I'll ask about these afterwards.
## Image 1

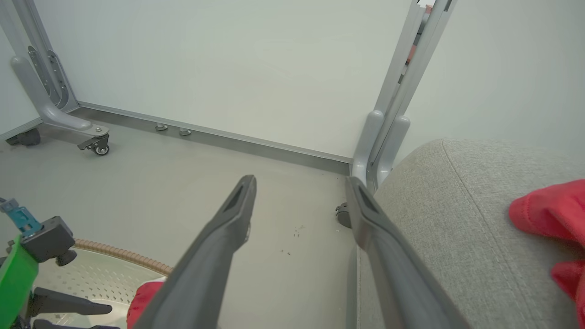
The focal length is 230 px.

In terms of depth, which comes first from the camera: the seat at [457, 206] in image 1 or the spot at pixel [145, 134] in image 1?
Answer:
The seat at [457, 206] in image 1
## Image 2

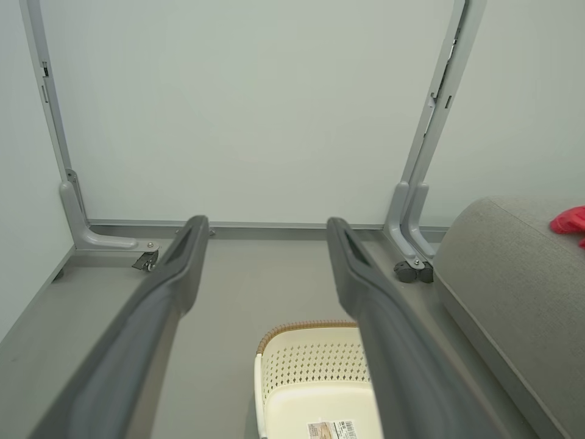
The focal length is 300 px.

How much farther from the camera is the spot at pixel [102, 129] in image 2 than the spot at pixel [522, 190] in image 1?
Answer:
50.1cm
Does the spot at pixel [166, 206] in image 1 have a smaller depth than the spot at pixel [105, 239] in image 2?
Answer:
Yes
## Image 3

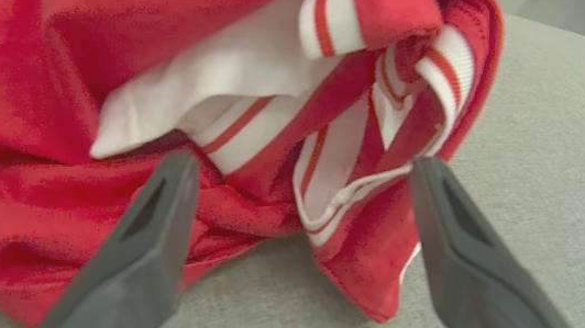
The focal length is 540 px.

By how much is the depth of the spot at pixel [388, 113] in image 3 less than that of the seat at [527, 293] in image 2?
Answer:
38.5cm
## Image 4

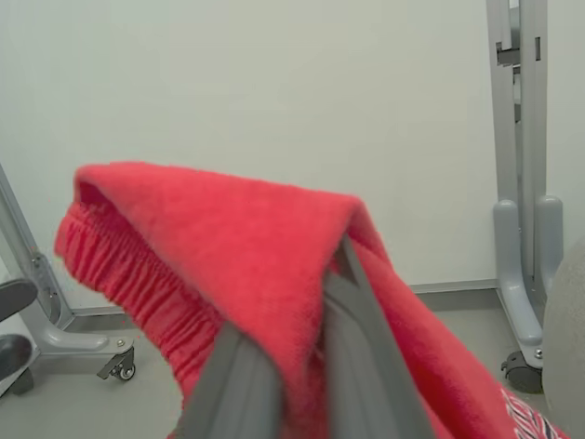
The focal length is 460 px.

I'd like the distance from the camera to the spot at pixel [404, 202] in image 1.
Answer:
26.5cm
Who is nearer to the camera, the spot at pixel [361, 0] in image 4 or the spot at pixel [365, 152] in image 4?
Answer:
The spot at pixel [361, 0] in image 4
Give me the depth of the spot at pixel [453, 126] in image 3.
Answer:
15.4cm
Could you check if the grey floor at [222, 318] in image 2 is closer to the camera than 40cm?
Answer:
No
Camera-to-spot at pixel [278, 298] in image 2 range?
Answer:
77.0cm
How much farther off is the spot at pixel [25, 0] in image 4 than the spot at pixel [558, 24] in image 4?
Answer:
11.5cm
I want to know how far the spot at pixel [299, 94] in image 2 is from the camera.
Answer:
75.2cm
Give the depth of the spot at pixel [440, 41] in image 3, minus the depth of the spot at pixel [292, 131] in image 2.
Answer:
-65.3cm
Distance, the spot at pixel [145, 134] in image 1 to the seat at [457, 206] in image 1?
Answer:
85.8cm
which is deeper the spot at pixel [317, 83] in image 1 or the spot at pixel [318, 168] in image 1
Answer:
The spot at pixel [318, 168] in image 1
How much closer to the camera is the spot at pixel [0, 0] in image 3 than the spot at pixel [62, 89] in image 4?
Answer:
63.4cm
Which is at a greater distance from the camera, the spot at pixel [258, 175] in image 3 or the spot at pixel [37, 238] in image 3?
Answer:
The spot at pixel [258, 175] in image 3
